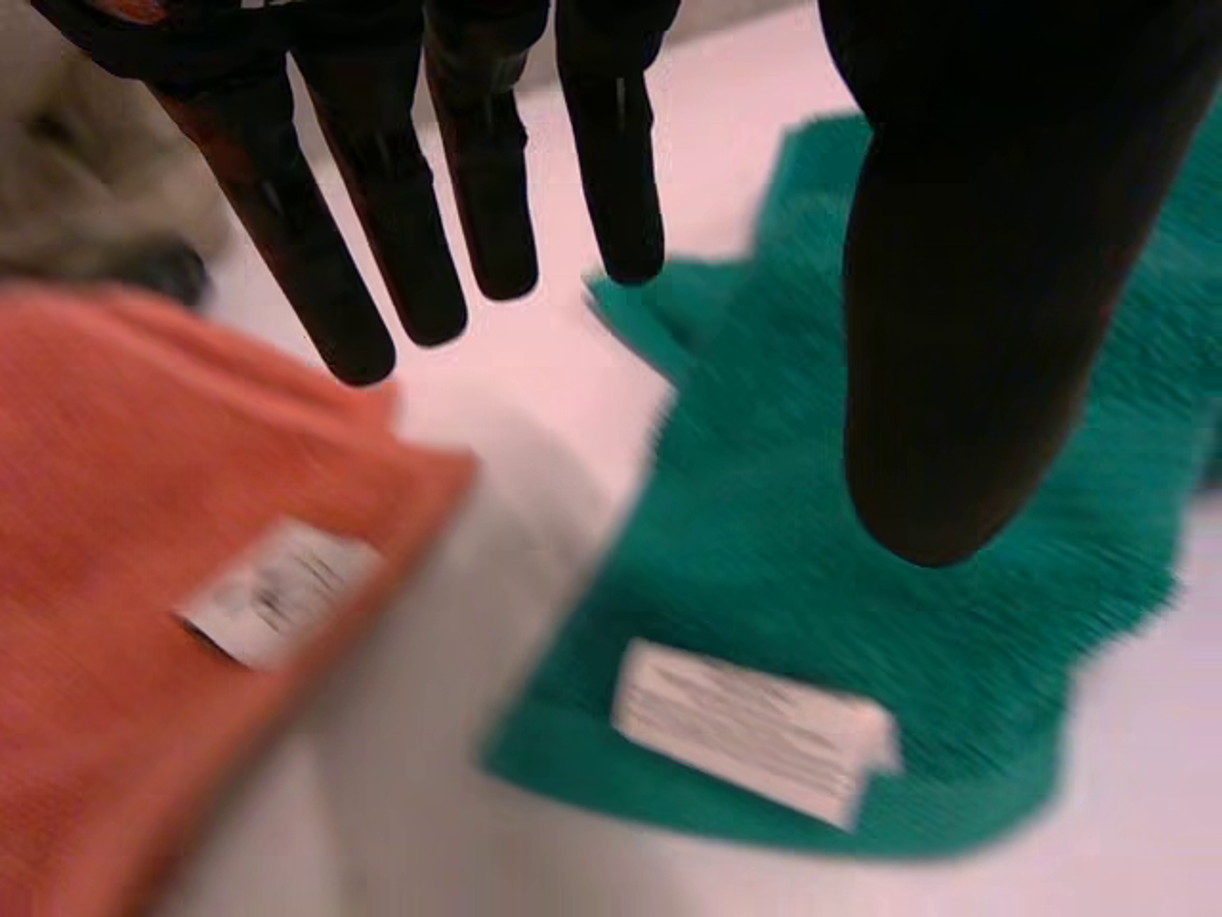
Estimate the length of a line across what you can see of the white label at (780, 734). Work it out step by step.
Physical span: about 6.2 cm
Edge pixels: (621, 672), (873, 771)
Span in the image = sqrt((873 - 621)^2 + (771 - 672)^2) = 271 px
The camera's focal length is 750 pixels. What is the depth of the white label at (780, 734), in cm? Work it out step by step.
Depth = focal length * physical span / span in the image = 750 * 6.2 / 271 = 17.2 cm
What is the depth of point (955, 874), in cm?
14.7
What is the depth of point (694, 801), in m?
0.166
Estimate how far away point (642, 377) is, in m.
0.292
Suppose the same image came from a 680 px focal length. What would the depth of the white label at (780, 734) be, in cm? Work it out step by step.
Depth = focal length * physical span / span in the image = 680 * 6.2 / 271 = 15.6 cm
